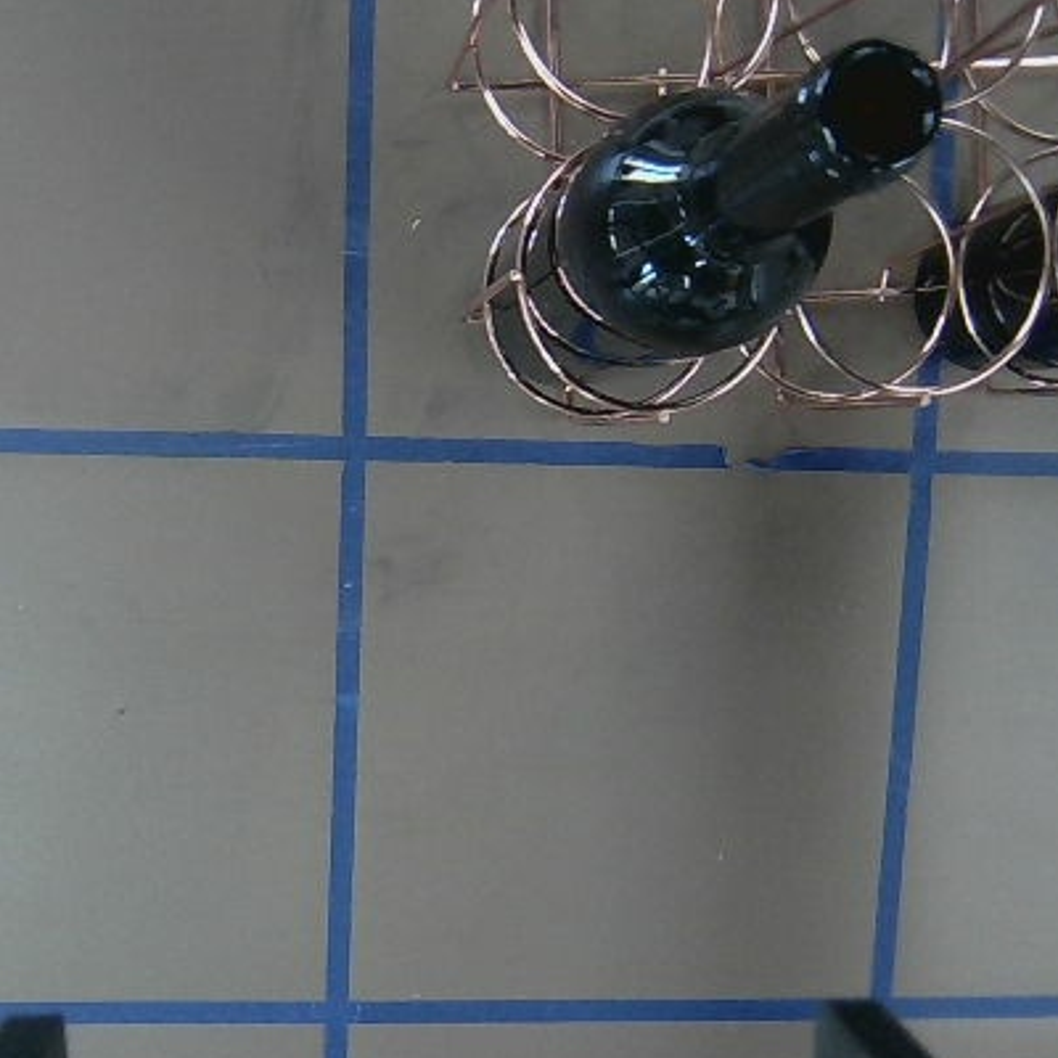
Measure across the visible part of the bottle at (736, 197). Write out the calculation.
Real size ~ 6.5 cm
Endpoints: (706, 92), (773, 323)
Size in the image = sqrt((773 - 706)**2 + (323 - 92)**2) = 241 px
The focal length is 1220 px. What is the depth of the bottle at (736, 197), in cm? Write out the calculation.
Depth = focal length * real size / size in the image = 1220 * 6.5 / 241 = 32.9 cm
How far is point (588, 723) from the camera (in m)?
0.514
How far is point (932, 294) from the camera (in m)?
0.481
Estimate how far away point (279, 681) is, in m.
0.505
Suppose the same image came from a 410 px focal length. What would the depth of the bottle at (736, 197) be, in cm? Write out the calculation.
Depth = focal length * real size / size in the image = 410 * 6.5 / 241 = 11.1 cm
